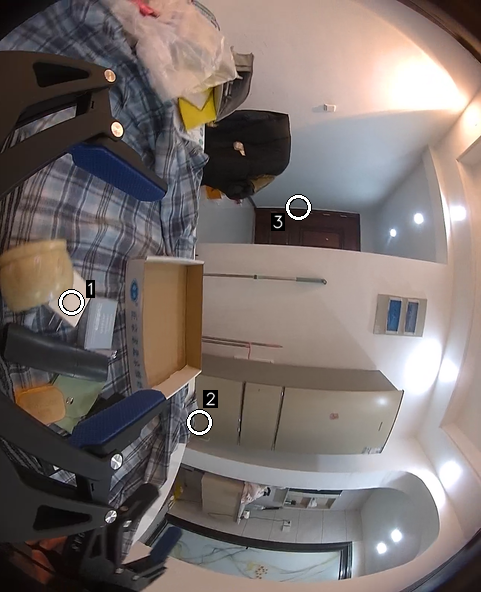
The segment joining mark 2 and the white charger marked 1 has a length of 155.8 centimeters.
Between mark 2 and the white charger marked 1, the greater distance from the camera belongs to mark 2.
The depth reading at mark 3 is 416.9 centimeters.
